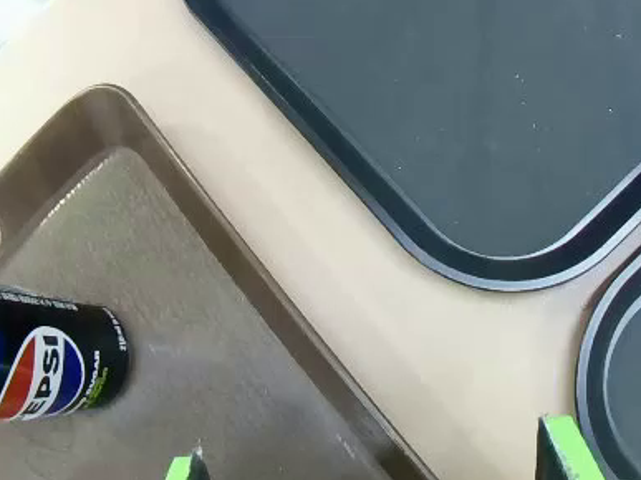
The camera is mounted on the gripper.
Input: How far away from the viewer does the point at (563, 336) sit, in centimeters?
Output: Close to 23 cm.
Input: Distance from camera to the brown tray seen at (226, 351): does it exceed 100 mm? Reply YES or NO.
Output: YES.
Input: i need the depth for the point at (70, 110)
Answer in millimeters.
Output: That's 267 mm.
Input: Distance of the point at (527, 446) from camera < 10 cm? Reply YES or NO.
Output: NO.
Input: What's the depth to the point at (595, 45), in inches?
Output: It's about 10 in away.
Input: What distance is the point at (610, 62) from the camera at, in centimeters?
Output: About 24 cm.
